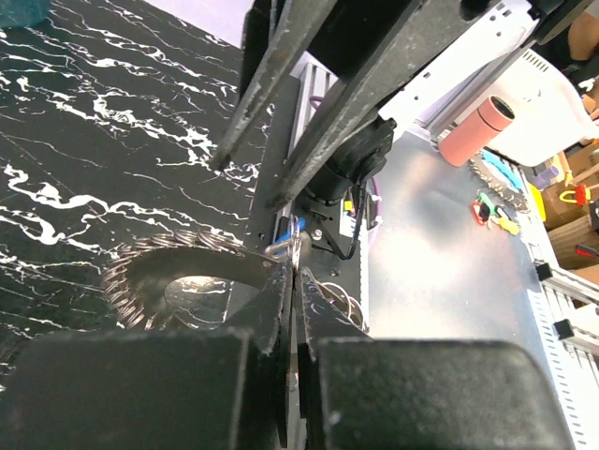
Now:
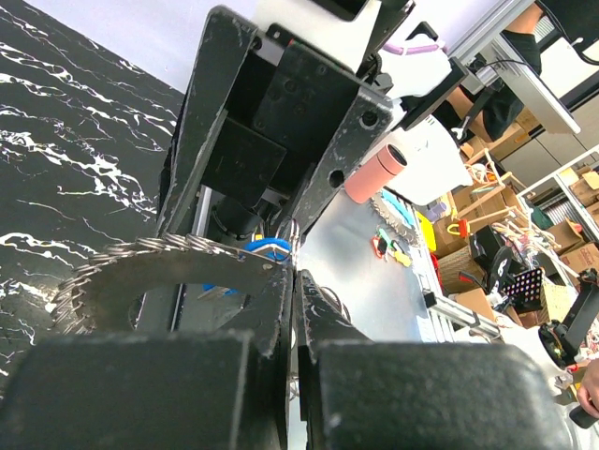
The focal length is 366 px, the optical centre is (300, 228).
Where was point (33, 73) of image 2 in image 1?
[131, 55]
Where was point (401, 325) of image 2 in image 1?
[509, 299]
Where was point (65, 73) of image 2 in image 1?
[159, 52]
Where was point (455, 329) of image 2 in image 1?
[576, 306]
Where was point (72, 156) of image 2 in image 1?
[168, 129]
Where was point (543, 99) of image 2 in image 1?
out of view
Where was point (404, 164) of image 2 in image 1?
[512, 117]
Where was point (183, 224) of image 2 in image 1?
[272, 191]
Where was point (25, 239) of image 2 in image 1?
[132, 207]
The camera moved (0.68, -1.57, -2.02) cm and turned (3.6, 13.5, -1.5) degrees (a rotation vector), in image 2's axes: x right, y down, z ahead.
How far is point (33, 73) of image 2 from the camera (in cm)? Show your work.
Same point in image 1: (131, 55)
Lens distortion: small
Corrected for the turn = (131, 55) rotated by (-3.6, -13.5, 1.5) degrees = (24, 53)
Disparity in y = 53 − 73 = -20 px
Pixels from centre = 53 − 228 = -175 px
Depth = (focal length × move down − pixels from centre × move ahead) ÷ disparity = (366 × (-1.57) − (-175) × (-2.02)) ÷ (-20) = (-574.62 − 353.5) ÷ (-20) = -928.12 ÷ (-20) = 46.4 cm
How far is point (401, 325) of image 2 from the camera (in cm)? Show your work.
Same point in image 1: (509, 299)
Lens distortion: small
Corrected for the turn = (509, 299) rotated by (-3.6, -13.5, 1.5) degrees = (407, 319)
Disparity in x = 407 − 401 = 6 px, too small to triangulate
Estimated depth ≈ 67.3 cm
